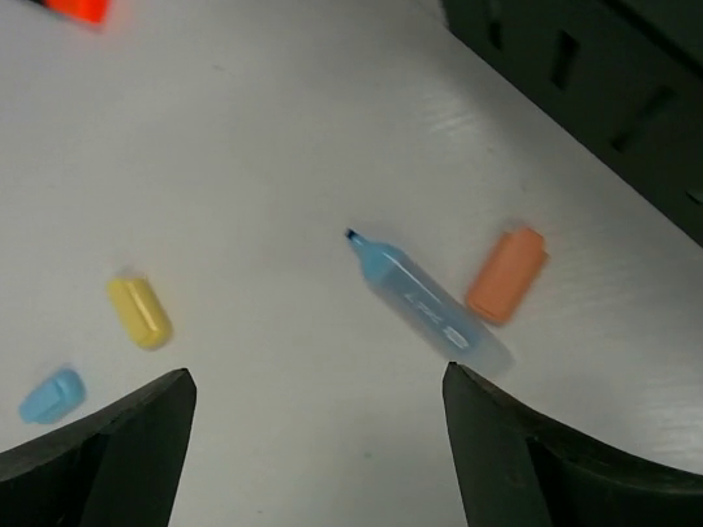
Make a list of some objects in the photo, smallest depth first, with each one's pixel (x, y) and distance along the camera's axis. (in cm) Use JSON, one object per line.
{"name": "orange marker", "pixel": [504, 280], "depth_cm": 23.4}
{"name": "blue marker", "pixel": [388, 271], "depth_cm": 25.4}
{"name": "yellow marker cap", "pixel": [139, 311], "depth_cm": 30.1}
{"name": "blue marker", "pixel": [63, 392], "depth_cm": 33.0}

